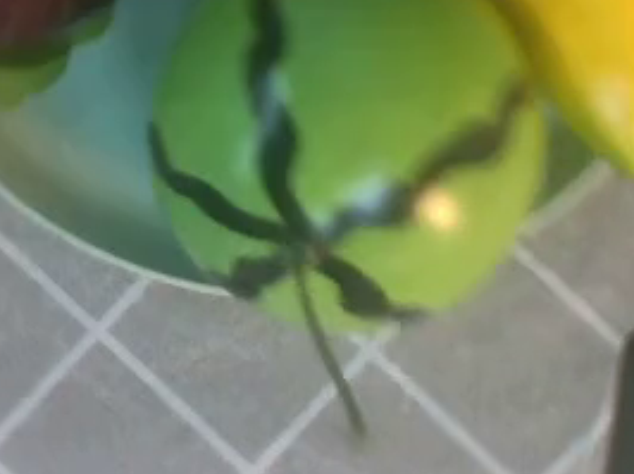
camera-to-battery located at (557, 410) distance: Not visible.
